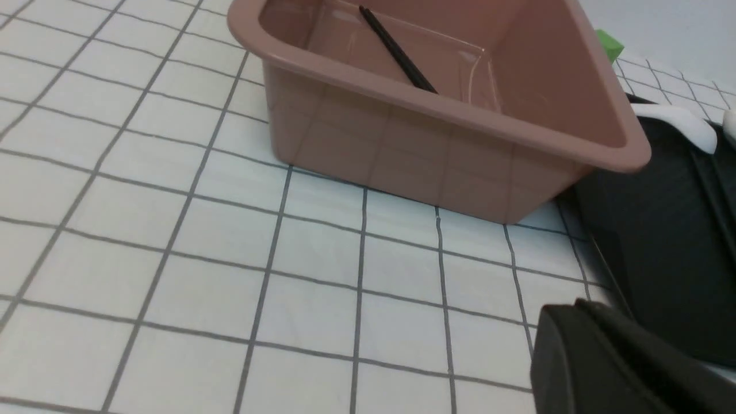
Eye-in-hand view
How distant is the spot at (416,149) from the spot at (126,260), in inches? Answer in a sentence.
The spot at (416,149) lies at a distance from the spot at (126,260) of about 6.0 inches.
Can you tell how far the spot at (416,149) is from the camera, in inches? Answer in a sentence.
The spot at (416,149) is at a depth of 11.0 inches.
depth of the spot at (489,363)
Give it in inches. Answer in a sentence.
The photo places the spot at (489,363) at a depth of 10.2 inches.
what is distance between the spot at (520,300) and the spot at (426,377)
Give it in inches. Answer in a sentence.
The 3D distance between the spot at (520,300) and the spot at (426,377) comes to 3.3 inches.
